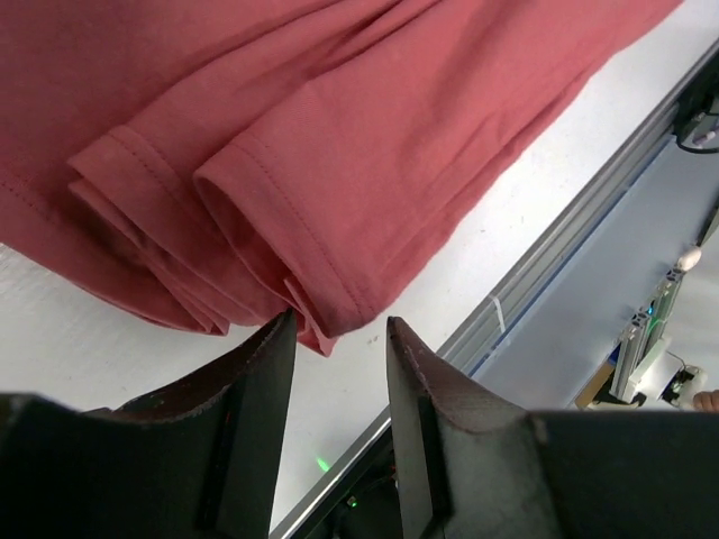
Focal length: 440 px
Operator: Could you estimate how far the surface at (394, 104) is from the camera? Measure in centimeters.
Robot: 18.1 cm
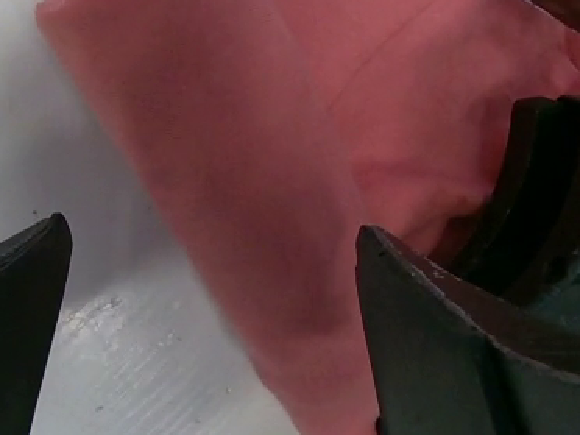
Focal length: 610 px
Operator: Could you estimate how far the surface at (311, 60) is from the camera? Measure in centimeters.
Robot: 21.2 cm
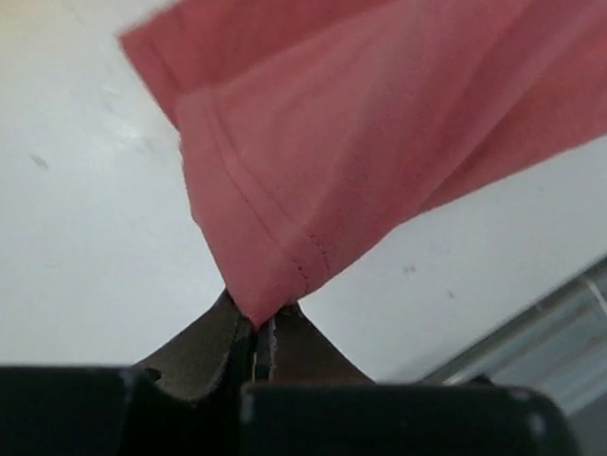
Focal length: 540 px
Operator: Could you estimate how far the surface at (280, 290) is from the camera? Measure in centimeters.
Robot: 12.2 cm
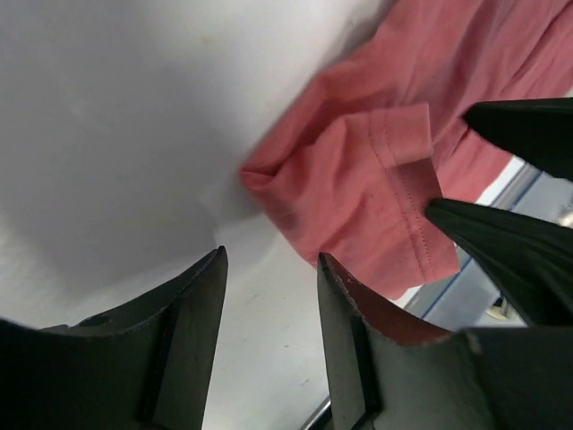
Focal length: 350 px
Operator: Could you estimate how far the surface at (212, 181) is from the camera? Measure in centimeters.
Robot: 13.7 cm
